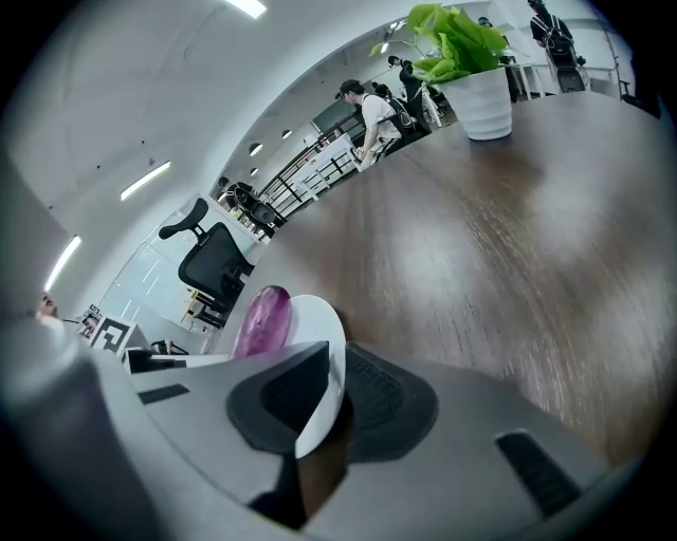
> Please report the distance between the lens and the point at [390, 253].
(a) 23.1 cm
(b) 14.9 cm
b
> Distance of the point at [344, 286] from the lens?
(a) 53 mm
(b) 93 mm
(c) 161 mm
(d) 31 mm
c
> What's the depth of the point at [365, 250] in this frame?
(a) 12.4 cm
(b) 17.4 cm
b
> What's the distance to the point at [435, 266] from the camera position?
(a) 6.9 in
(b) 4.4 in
b
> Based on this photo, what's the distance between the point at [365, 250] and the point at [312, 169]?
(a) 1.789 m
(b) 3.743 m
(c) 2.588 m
c
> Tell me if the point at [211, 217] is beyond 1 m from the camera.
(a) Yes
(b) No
a
